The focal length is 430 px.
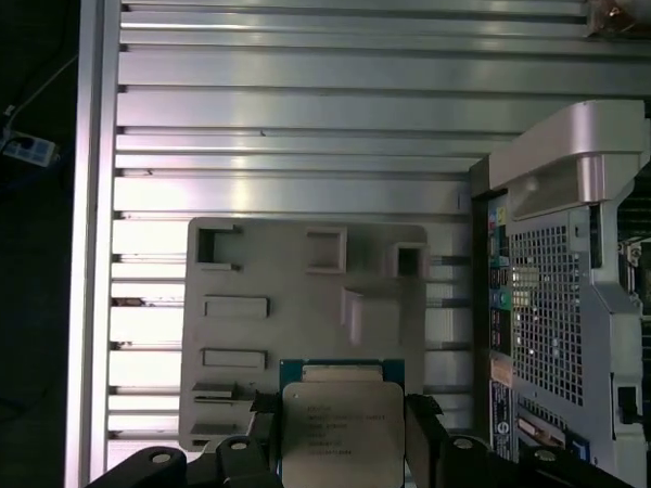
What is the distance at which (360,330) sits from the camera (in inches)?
9.84

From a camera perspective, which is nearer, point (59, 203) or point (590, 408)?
point (590, 408)

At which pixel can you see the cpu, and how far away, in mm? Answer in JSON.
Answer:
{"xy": [343, 445], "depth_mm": 148}

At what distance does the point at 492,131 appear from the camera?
0.41 meters

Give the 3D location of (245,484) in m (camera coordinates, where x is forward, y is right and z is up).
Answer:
(0.092, -0.017, -0.052)

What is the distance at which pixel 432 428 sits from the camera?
0.13 meters

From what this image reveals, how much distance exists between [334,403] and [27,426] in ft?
4.51

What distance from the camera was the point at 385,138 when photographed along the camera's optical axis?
0.41m

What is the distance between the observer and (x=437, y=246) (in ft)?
1.32

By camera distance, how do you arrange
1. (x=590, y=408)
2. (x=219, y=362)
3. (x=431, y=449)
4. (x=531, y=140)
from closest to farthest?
(x=431, y=449) < (x=590, y=408) < (x=531, y=140) < (x=219, y=362)

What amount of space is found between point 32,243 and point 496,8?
125.3 centimetres

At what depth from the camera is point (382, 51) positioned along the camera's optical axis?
41.2cm

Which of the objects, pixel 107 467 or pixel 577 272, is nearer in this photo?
pixel 577 272

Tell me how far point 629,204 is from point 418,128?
203 mm

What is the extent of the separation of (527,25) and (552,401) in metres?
0.35

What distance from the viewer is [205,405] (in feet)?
1.23

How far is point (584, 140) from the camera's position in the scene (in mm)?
242

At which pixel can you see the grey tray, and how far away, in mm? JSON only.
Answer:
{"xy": [297, 302], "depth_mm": 386}

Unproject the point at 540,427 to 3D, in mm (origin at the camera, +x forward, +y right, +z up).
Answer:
(316, 159, -136)
